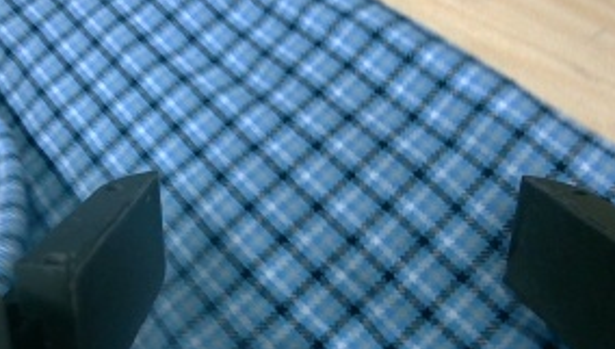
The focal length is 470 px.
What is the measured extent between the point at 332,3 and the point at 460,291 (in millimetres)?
82

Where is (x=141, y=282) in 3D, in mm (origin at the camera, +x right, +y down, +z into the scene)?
(-29, 19, 80)

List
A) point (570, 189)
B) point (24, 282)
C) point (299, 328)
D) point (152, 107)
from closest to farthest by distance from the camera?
point (24, 282) < point (570, 189) < point (299, 328) < point (152, 107)

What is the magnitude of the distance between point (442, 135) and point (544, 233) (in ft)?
0.126

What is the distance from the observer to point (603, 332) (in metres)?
0.068

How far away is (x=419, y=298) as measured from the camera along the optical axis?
0.104 m

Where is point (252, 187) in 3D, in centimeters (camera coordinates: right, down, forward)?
(-1.4, 0.3, 11.7)

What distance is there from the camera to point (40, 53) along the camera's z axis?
0.143 metres

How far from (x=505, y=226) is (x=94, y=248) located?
7.5 cm

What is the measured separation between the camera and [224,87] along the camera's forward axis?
129mm

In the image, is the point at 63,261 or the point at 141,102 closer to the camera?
the point at 63,261

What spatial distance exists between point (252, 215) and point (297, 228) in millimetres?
12

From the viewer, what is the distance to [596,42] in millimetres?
141

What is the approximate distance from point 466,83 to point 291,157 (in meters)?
0.046

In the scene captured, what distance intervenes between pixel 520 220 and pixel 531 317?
0.020 metres

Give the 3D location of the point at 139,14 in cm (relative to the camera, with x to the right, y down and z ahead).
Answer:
(-5.2, -5.0, 14.3)

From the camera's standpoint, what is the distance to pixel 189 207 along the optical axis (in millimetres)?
118

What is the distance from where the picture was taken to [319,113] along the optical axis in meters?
0.121

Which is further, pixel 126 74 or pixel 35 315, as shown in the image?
pixel 126 74

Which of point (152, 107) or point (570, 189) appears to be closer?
point (570, 189)

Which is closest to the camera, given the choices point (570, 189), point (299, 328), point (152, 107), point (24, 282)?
point (24, 282)

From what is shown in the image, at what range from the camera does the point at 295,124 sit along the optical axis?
0.397ft

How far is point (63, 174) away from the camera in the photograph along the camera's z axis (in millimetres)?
127
